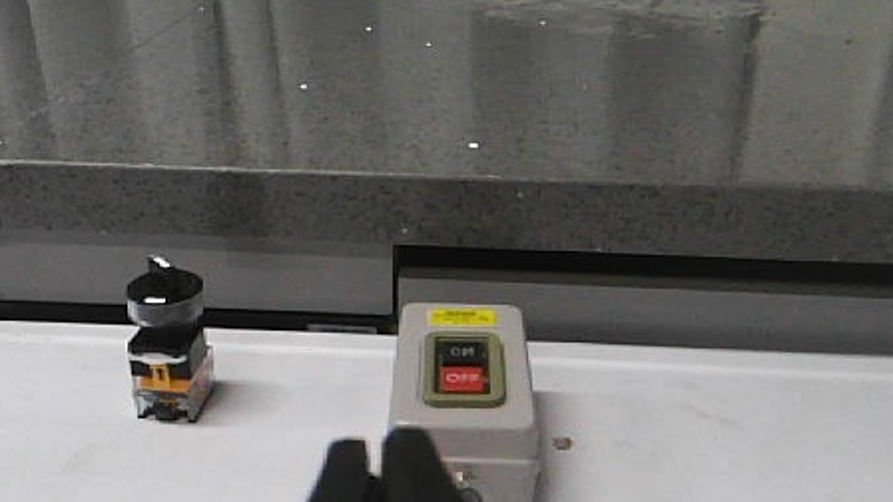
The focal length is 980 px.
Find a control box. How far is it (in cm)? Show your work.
Pixel: (463, 375)
Opposite edges: (389, 414), (533, 414)
Span in the image = 533 − 389 = 144 px
True span ≈ 5.5 cm
Depth = focal length × true span / span in the image = 980 × 5.5 / 144 = 37.4 cm
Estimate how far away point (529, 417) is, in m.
0.377
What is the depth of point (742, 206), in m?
0.476
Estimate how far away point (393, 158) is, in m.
0.515
